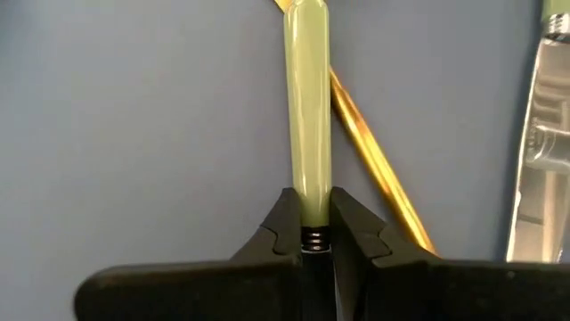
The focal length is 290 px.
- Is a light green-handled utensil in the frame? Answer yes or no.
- yes
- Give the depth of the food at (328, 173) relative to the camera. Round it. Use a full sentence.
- I'd need a view that shows the food, and this one doesn't.
